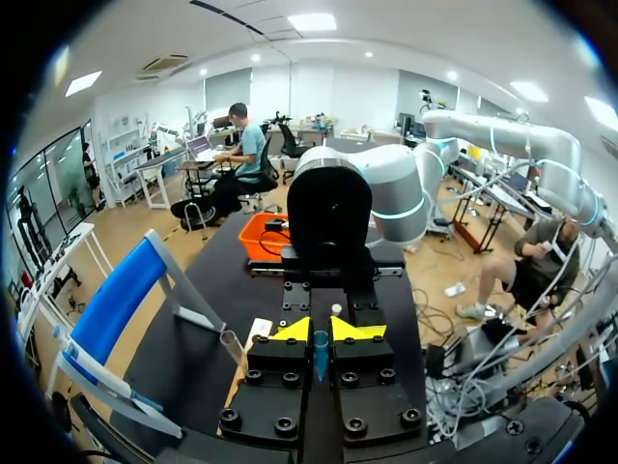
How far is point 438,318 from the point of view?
4.202 feet

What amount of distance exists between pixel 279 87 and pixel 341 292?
5.404 metres

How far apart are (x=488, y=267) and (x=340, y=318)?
1323 mm

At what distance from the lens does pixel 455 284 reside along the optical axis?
154.4 centimetres

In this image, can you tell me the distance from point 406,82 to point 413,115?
0.899 m

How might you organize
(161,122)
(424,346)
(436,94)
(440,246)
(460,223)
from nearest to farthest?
(424,346)
(440,246)
(460,223)
(161,122)
(436,94)

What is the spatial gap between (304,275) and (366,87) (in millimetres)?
5289

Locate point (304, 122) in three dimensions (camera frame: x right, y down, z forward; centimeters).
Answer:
(-29.4, -239.5, 360.0)

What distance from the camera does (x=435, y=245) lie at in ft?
6.550

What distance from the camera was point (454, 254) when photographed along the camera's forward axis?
6.174ft

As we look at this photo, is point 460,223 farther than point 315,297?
Yes

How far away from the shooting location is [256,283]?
0.543m

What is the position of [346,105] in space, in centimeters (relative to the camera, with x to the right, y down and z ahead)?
(64.3, -327.3, 411.9)

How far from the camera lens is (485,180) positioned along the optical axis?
6.260 feet

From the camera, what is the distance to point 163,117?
3.142 meters

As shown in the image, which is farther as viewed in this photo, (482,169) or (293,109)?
(293,109)

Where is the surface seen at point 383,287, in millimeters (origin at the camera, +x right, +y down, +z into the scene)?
(182, 128, 551)

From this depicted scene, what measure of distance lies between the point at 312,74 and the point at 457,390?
18.823 feet

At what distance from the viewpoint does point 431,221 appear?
7.141 feet

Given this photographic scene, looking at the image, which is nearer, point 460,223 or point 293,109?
point 460,223

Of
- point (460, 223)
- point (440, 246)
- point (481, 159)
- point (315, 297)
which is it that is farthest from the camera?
point (481, 159)

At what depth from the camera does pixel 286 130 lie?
8.408ft

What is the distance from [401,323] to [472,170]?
187.45 inches
